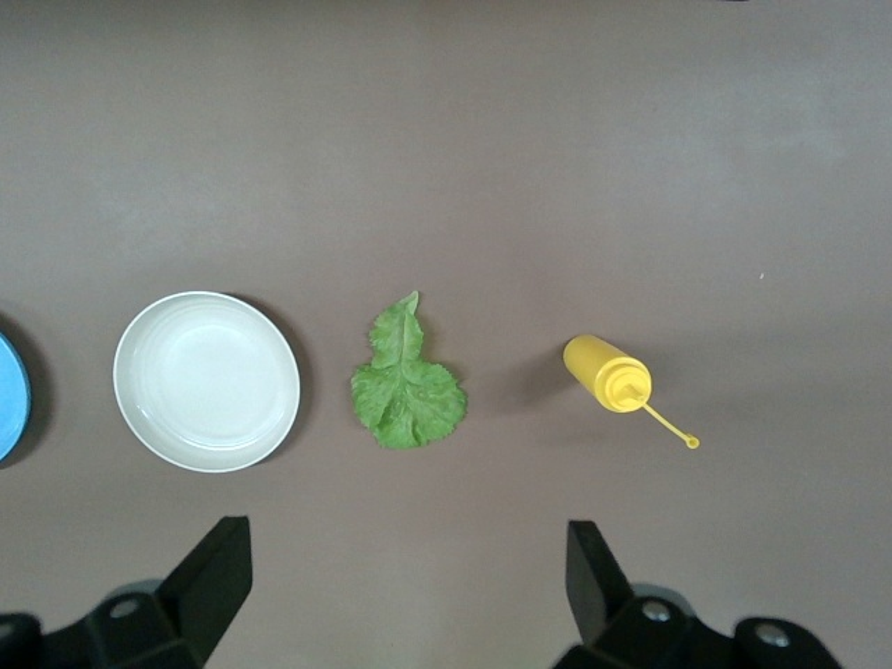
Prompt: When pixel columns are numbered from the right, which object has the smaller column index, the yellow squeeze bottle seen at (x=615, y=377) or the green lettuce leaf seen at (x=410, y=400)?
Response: The yellow squeeze bottle.

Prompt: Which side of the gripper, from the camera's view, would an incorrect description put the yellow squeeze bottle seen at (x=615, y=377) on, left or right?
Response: Left.

